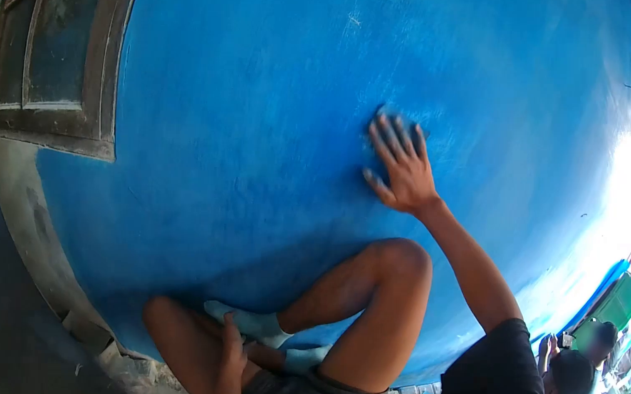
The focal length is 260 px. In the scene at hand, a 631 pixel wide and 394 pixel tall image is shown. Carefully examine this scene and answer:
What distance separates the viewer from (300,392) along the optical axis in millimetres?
396

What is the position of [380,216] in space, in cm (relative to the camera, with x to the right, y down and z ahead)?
(12.3, 3.6, 47.1)

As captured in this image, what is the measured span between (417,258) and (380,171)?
0.543 feet

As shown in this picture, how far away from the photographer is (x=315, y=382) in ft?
1.376

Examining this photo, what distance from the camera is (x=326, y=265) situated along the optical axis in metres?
0.530

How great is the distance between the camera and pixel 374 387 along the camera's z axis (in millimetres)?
397

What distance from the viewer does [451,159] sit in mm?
413

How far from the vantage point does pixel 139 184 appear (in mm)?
412

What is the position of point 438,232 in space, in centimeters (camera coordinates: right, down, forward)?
(20.1, 5.6, 38.0)

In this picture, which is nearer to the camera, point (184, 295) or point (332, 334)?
point (184, 295)

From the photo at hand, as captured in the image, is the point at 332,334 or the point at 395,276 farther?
the point at 332,334

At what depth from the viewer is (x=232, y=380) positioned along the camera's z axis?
1.212 ft

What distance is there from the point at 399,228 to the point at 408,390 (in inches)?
40.97

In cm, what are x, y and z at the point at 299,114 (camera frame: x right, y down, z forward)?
(-2.5, -12.7, 37.8)

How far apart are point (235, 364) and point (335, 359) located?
0.201 m

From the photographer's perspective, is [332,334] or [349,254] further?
[332,334]

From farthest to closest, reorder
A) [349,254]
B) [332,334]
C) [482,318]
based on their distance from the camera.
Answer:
[332,334] → [349,254] → [482,318]

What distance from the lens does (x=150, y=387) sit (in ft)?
2.174

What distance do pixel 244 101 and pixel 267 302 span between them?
1.455ft

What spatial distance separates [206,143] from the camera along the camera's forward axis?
15.31 inches

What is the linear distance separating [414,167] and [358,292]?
24.9 cm

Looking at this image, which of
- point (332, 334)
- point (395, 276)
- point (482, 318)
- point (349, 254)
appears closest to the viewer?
point (482, 318)

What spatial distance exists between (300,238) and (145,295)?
18.26 inches
